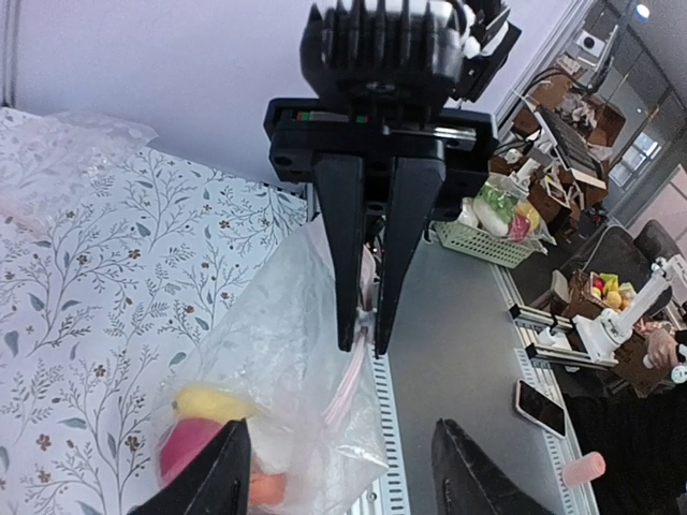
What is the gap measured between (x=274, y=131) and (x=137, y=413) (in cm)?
33.5

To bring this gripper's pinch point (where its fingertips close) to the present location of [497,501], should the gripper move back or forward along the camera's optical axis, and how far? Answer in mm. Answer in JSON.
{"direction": "back", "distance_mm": 40}

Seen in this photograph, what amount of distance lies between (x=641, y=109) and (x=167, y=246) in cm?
514.7

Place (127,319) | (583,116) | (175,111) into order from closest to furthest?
(127,319) < (175,111) < (583,116)

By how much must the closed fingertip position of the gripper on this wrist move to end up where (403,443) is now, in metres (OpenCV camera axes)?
(0.083, 0.201, 0.341)

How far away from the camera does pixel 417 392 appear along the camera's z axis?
0.508 meters

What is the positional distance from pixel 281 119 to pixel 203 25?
21.99 inches

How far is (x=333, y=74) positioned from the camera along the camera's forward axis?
0.252ft

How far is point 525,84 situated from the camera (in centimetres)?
62.6

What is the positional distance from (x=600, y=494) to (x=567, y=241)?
3.945 m

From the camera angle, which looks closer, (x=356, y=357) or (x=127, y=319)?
(x=356, y=357)

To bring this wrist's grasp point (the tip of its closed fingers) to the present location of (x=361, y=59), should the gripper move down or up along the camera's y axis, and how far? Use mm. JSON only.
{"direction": "up", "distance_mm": 93}

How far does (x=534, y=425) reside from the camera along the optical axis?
0.557 m

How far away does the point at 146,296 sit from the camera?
0.420 m

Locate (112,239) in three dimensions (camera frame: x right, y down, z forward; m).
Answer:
(-0.322, -0.018, 0.449)

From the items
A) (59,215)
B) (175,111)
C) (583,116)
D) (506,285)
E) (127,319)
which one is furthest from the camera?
(583,116)

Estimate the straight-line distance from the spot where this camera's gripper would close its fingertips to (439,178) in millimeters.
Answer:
97

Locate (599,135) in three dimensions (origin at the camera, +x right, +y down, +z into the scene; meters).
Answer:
(3.058, -1.377, 3.422)

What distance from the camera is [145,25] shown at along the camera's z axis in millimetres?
509

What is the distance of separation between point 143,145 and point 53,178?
185 mm

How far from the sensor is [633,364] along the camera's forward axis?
41.06 inches

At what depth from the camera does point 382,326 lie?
14.2cm

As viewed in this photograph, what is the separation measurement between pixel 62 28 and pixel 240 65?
390 mm

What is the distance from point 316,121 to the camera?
14.2 centimetres

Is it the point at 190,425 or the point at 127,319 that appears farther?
the point at 127,319

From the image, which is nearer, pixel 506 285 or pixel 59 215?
pixel 59 215

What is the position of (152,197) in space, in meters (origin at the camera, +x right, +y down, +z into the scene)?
(-0.305, -0.089, 0.540)
